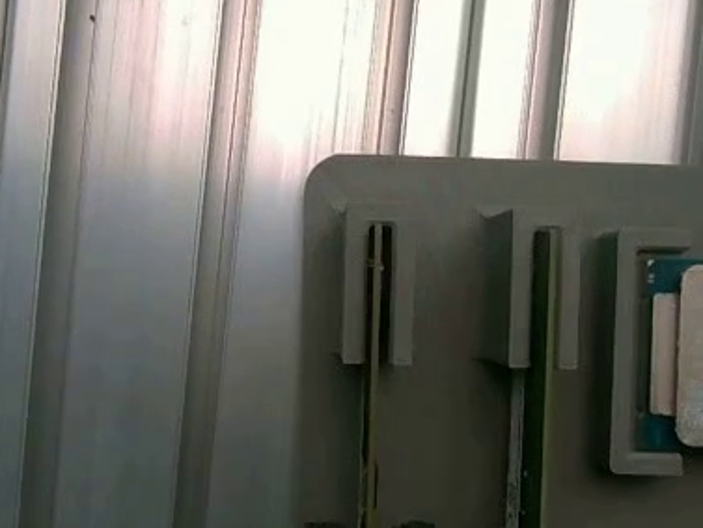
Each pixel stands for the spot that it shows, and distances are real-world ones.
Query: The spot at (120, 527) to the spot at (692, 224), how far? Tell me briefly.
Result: Just about 0.163 metres.
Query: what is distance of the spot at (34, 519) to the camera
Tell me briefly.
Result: Around 0.180 metres.
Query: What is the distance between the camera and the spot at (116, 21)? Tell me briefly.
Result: It's 0.188 metres away.
